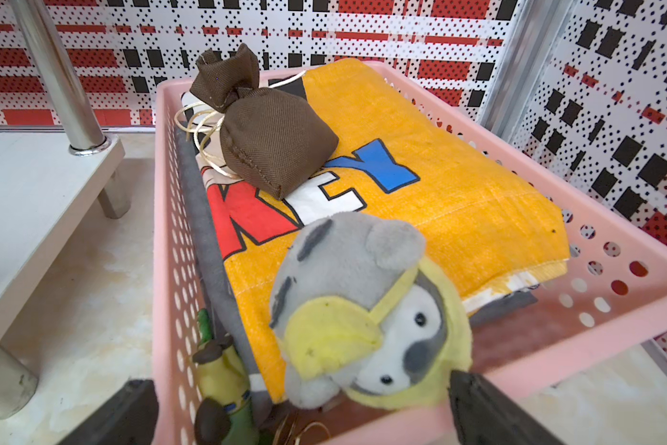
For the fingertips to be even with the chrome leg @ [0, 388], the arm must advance 5 cm.
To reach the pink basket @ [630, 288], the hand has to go right.
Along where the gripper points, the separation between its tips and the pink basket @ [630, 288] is 9 cm.
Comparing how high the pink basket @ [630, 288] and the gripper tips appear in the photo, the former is higher.
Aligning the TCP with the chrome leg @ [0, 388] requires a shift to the left.
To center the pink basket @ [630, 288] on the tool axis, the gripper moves 19 cm to the right and 3 cm down.
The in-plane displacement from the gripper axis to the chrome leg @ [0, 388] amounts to 16 cm to the left and 6 cm down.
